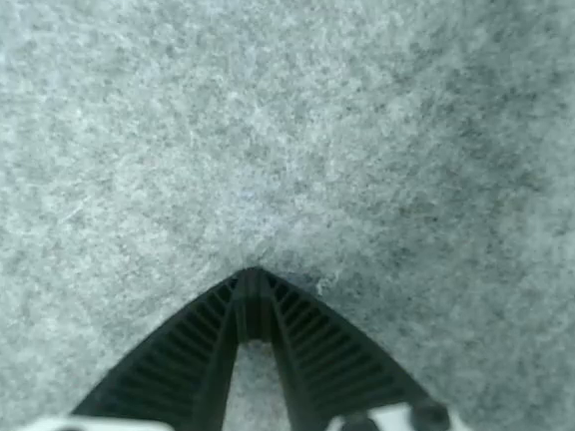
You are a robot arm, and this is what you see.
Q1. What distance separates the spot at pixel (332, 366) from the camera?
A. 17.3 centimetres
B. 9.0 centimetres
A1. B.

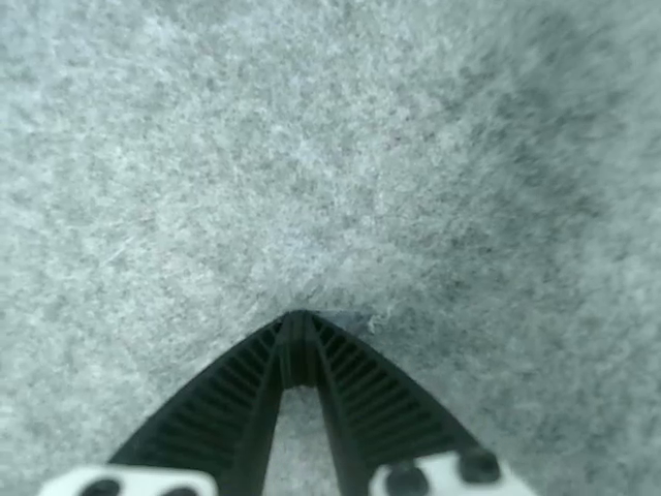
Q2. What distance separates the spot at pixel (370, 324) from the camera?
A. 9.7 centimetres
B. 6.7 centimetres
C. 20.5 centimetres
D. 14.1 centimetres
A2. D.

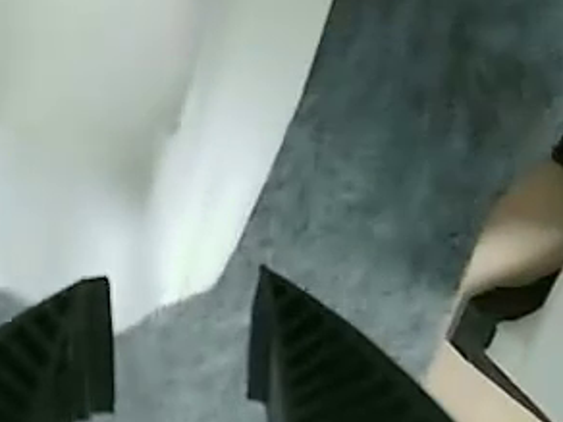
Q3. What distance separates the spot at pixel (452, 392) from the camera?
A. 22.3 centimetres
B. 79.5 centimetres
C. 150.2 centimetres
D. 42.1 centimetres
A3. A.

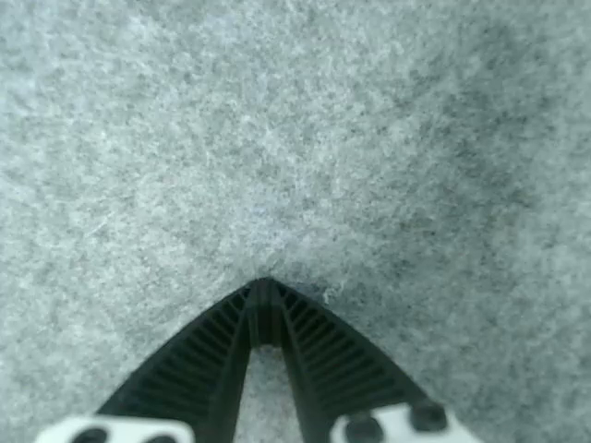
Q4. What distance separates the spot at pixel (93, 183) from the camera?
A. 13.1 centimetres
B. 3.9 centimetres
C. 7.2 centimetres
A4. A.

